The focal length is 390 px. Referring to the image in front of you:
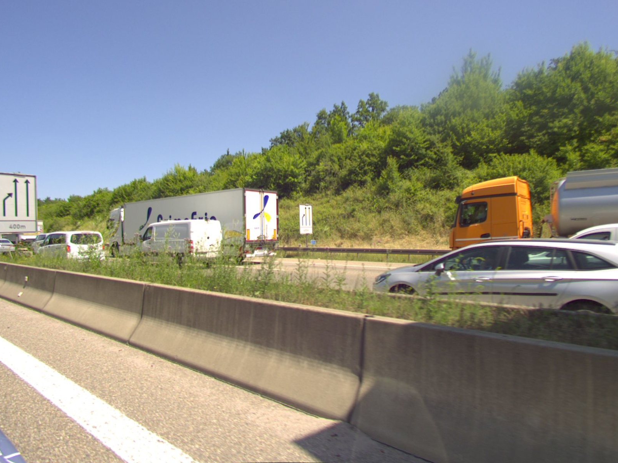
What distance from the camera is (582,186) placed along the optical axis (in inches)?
475

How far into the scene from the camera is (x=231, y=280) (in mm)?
14023

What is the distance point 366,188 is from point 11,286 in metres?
29.1

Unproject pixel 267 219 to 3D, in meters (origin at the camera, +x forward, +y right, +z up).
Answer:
(20.48, -2.25, 0.61)

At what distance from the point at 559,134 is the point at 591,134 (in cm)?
181

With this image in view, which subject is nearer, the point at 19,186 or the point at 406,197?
the point at 19,186

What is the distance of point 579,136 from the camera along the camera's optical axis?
2825cm

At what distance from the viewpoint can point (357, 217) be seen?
101 feet

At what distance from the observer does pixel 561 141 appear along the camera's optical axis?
29.0 meters

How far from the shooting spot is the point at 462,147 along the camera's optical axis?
33.1 meters

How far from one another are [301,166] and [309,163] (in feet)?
7.49

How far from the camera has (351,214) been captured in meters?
31.9

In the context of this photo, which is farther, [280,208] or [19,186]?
[280,208]

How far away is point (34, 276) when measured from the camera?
8089 mm

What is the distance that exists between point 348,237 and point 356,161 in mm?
10440

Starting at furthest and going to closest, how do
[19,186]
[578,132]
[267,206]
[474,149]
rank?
1. [474,149]
2. [578,132]
3. [267,206]
4. [19,186]

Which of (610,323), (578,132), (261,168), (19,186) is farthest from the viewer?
(261,168)

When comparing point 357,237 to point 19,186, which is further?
point 357,237

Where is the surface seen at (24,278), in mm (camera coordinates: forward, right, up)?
(8485, -6529, -1057)

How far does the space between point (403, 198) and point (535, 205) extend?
1720 centimetres

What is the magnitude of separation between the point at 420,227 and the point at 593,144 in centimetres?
1255

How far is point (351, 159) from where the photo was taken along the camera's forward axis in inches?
1584

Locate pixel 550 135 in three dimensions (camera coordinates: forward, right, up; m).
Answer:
(29.75, 17.93, 6.95)
